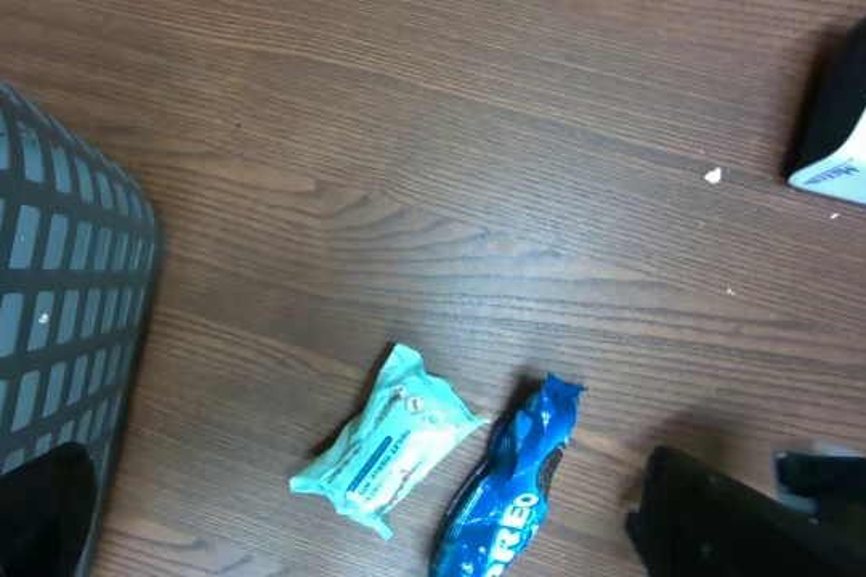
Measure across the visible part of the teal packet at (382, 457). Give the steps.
Physical size ≈ 11.5 cm
Edge pixels: (340, 512), (443, 380)
Apparent size = √((443 − 340)² + (512 − 380)²) = 167 px
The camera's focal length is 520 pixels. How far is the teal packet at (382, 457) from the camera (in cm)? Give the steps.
Depth = focal length × physical size / apparent size = 520 × 11.5 / 167 = 35.8 cm
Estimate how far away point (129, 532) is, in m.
0.400
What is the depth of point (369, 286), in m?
0.391
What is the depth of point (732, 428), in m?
0.382
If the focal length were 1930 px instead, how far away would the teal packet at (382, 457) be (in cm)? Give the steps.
Depth = focal length × physical size / apparent size = 1930 × 11.5 / 167 = 132.9 cm
